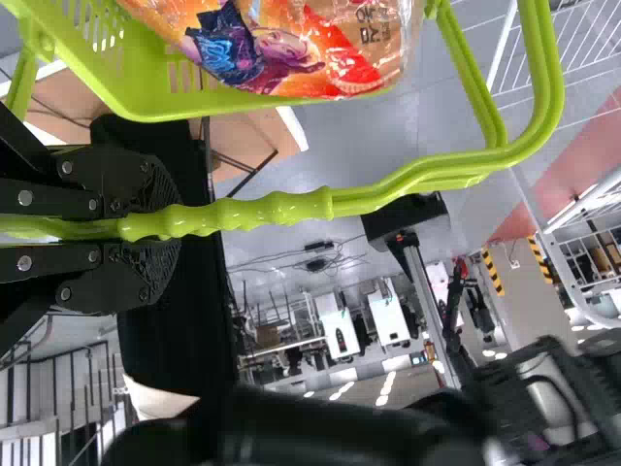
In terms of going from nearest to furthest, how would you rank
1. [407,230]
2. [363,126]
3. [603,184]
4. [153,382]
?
1. [603,184]
2. [153,382]
3. [363,126]
4. [407,230]

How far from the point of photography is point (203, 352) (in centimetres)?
113.9

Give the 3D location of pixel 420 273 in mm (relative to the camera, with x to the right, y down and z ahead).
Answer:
(773, 307, 2660)

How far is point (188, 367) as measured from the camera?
3.641 feet

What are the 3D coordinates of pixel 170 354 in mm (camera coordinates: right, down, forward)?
(-406, 366, 1105)

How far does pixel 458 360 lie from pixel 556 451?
213.9 cm

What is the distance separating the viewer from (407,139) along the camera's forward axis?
212.5 centimetres

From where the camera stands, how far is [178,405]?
107.1 cm

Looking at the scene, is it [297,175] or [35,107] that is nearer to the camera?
[35,107]

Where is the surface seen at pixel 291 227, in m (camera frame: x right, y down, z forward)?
(-0.145, -0.013, 3.049)

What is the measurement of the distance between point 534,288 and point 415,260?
11.688 ft

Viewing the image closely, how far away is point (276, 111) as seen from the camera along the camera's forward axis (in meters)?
1.422

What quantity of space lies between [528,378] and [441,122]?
1909 millimetres

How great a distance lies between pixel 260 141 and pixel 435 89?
84.7cm

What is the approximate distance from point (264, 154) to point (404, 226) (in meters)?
1.272

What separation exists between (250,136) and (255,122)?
9.1cm

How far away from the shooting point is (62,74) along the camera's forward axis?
109.6 cm

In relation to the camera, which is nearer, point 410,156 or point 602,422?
point 602,422

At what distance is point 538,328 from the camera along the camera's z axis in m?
5.183

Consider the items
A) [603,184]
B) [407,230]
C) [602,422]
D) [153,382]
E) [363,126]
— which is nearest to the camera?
[602,422]

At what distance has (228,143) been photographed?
1544 millimetres

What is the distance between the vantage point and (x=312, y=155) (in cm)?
208.2

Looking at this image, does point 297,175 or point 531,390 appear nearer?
point 531,390
